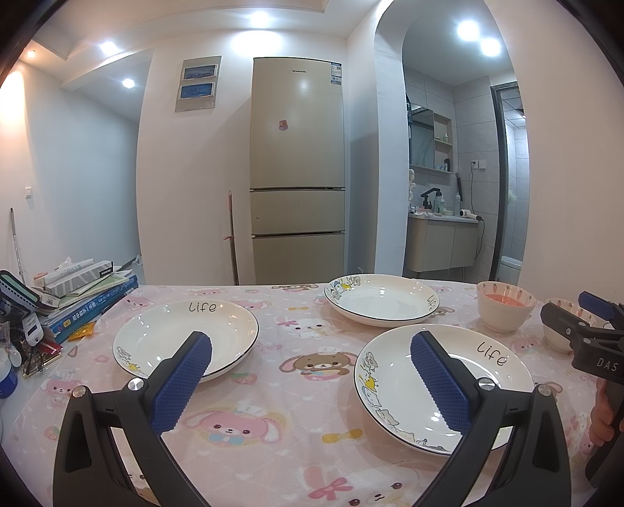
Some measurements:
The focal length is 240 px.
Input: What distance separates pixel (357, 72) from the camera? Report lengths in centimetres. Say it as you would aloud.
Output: One hundred forty-one centimetres.
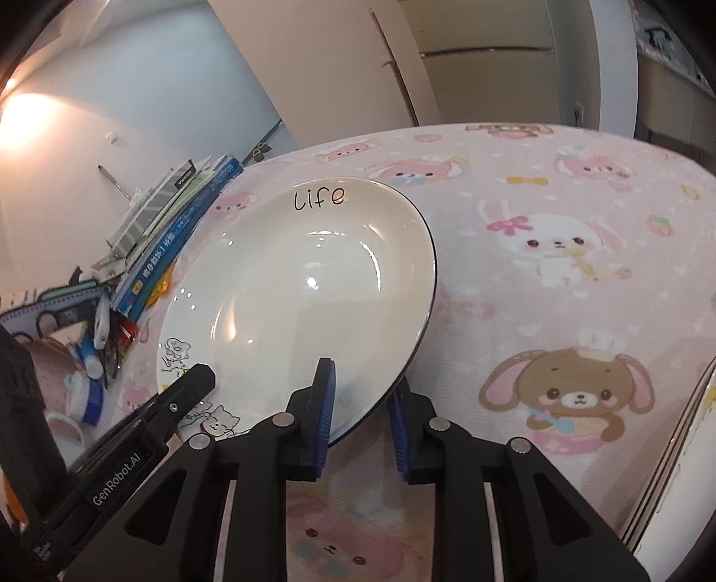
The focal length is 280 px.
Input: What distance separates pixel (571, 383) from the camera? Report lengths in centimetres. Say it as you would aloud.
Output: Nine centimetres.
